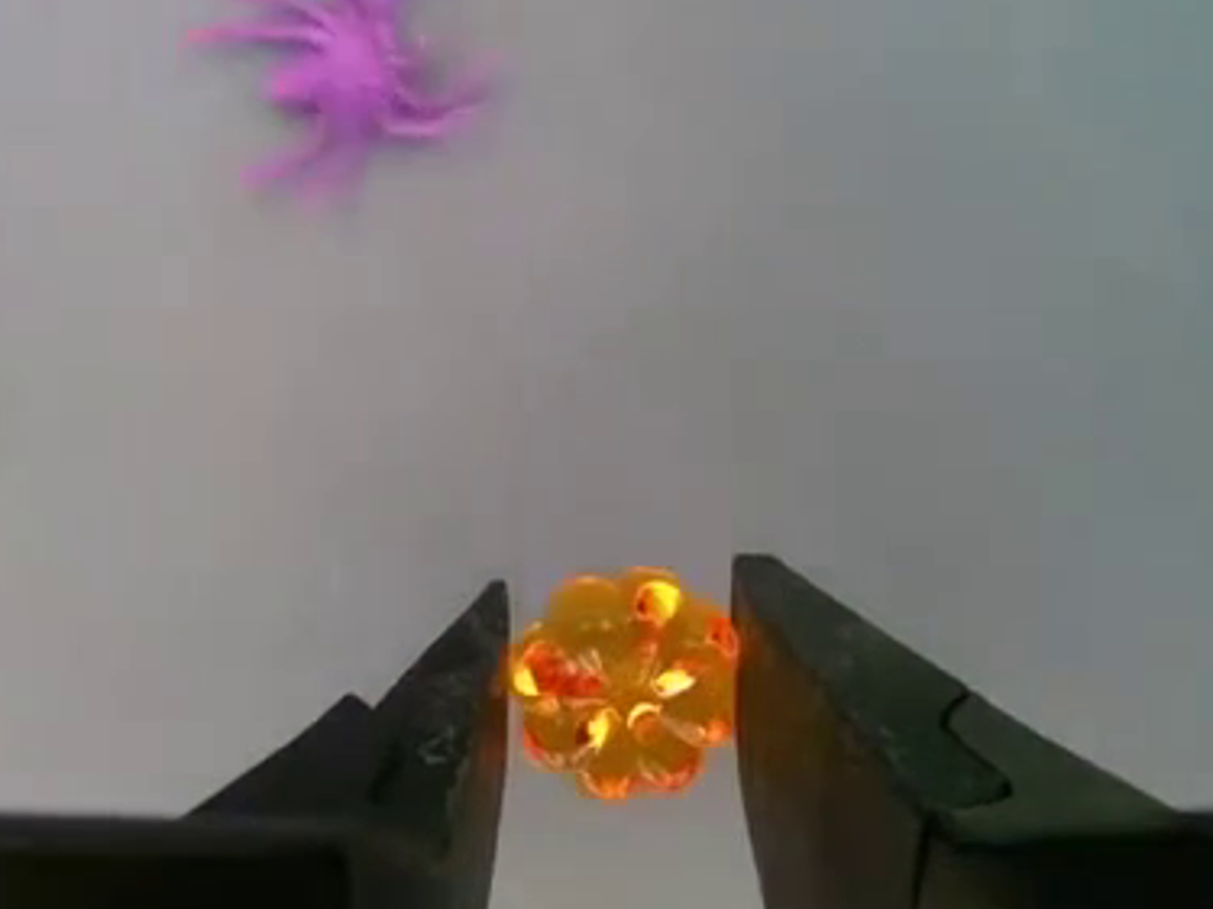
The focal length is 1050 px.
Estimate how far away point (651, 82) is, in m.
0.122
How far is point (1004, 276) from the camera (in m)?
0.121
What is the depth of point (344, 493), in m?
0.127
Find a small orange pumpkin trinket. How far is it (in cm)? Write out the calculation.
Location: (619, 687)
Edge pixels: (624, 574), (624, 797)
Size in pixels = 797 − 574 = 223 px
True size ≈ 2.2 cm
Distance = focal length × true size ÷ size in pixels = 1050 × 2.2 ÷ 223 = 10.4 cm
